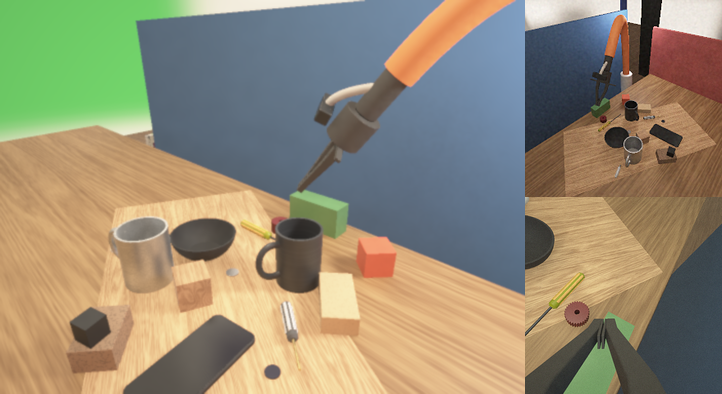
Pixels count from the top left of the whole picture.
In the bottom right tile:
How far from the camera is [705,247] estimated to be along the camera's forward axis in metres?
1.037

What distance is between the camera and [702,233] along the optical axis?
7.070 feet

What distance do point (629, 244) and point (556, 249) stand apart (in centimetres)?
16.2

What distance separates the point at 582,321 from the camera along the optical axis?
18.9cm

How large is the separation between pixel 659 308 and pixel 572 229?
3.495 ft

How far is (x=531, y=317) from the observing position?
0.194 m

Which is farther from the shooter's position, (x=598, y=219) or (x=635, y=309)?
(x=598, y=219)

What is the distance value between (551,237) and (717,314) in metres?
0.559

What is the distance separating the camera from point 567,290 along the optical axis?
21.1 centimetres

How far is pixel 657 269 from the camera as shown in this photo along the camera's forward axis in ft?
0.989

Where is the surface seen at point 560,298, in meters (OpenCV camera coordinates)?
(-0.098, 0.004, 0.202)

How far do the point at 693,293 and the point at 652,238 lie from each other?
0.539 m

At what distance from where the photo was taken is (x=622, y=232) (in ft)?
1.072

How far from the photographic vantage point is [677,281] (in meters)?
1.187

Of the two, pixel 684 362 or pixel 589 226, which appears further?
pixel 684 362

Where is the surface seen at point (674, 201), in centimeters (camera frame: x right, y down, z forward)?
(18.3, -33.4, 46.9)

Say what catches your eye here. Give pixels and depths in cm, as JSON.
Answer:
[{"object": "gear", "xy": [576, 317], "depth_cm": 18.9}, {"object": "block", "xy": [598, 365], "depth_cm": 13.9}, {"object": "screwdriver", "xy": [554, 304], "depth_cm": 19.6}]
